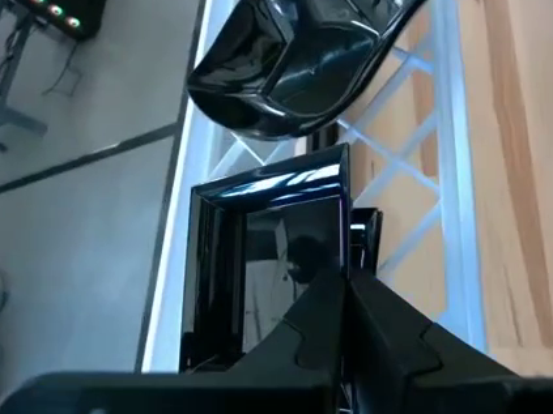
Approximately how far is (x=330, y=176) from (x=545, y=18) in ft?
0.806

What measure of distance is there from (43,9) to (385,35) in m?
3.787

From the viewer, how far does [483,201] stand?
25.5cm

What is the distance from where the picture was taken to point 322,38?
14.4 cm

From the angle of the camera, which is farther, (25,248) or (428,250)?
(25,248)

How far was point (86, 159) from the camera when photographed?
277.2 centimetres

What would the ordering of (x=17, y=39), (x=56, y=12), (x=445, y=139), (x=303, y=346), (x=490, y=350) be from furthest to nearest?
(x=17, y=39), (x=56, y=12), (x=490, y=350), (x=445, y=139), (x=303, y=346)

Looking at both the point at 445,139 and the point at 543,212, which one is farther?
the point at 543,212

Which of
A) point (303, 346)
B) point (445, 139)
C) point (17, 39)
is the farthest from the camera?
point (17, 39)

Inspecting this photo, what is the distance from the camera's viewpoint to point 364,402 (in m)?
0.082

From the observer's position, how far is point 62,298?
7.888ft

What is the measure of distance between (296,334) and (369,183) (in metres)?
0.255

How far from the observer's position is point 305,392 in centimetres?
3.4

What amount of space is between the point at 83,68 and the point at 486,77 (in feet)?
11.677

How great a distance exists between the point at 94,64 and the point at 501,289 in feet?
11.389

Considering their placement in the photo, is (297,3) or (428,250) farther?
(428,250)

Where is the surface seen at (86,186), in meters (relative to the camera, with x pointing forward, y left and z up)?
(2.663, 1.141, 0.125)

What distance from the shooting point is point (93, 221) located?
2.480 m

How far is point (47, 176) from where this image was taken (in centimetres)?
305.0

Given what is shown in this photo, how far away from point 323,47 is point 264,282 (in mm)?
81

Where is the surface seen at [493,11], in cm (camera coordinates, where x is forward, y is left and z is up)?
(29.0, -15.4, 14.0)

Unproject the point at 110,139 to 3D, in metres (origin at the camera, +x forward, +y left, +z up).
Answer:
(2.671, 1.003, 0.412)

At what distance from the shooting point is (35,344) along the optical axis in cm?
240.5
